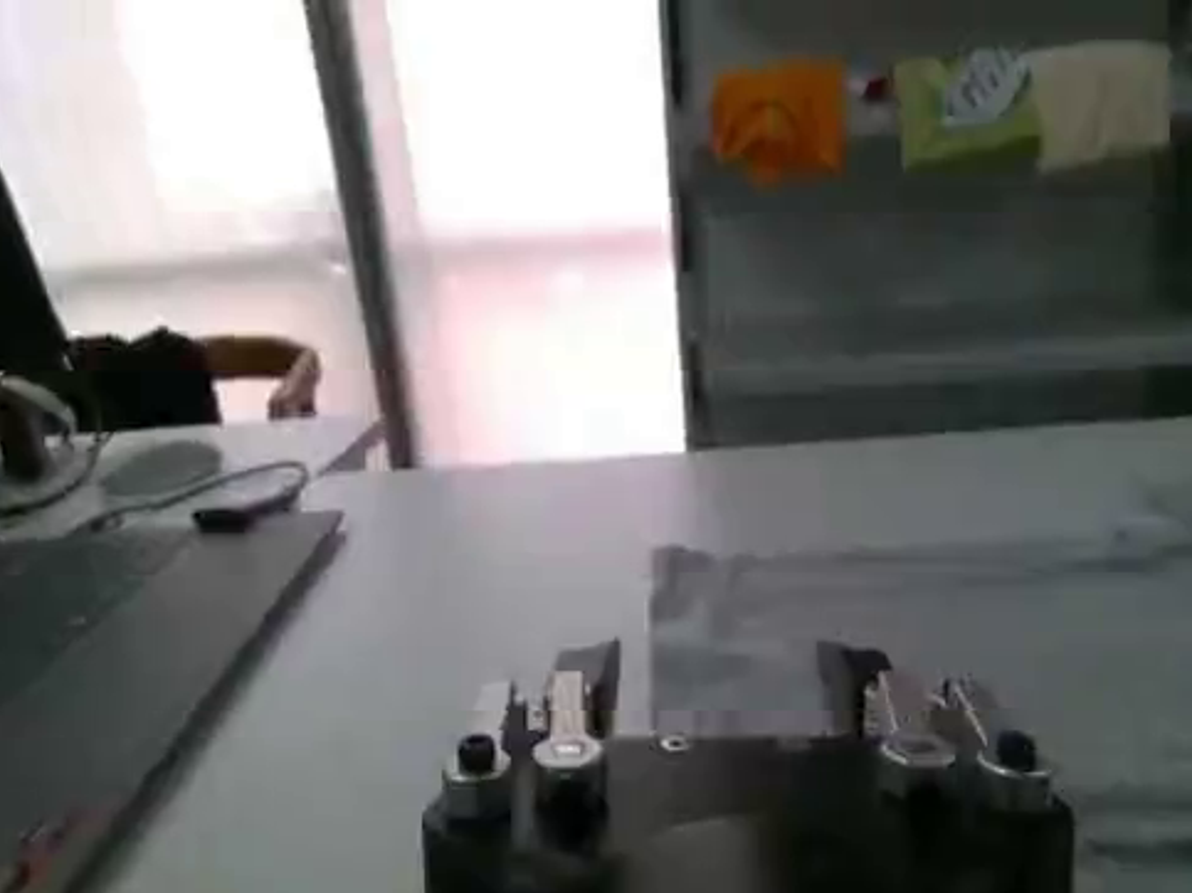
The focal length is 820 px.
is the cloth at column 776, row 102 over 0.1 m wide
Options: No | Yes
Yes
